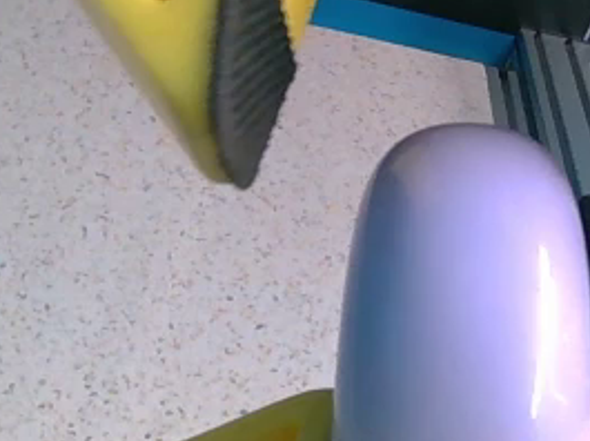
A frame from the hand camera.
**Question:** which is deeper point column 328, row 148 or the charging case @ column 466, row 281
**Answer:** Point column 328, row 148

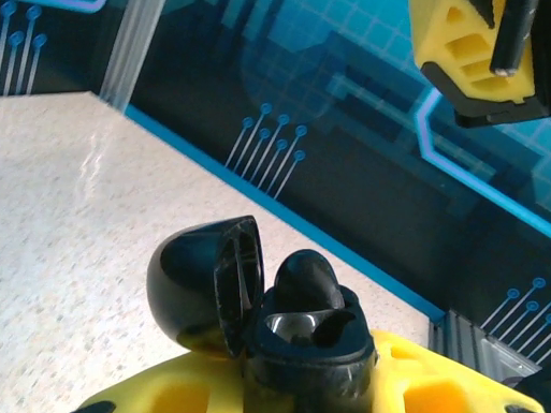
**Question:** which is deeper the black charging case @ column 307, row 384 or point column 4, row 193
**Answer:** Point column 4, row 193

